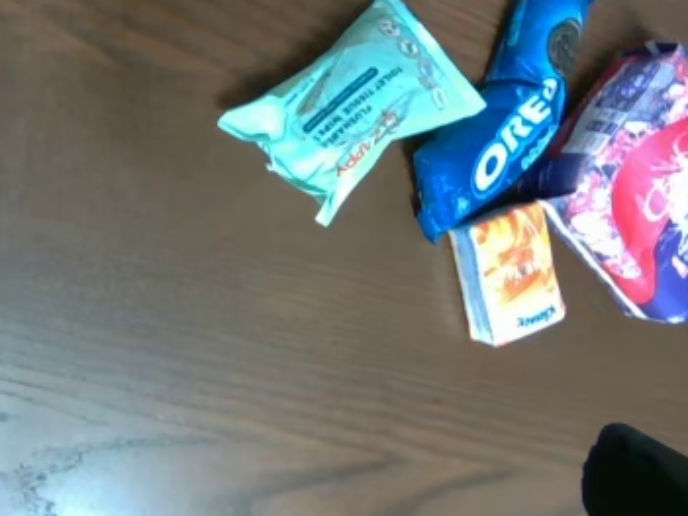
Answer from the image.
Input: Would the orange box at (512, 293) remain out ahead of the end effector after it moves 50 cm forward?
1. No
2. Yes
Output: 1
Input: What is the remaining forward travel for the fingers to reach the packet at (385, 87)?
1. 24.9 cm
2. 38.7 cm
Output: 1
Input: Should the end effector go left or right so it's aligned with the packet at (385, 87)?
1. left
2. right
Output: 2
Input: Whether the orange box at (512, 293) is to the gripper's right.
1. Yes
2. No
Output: 1
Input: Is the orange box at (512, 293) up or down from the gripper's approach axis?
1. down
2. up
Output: 1
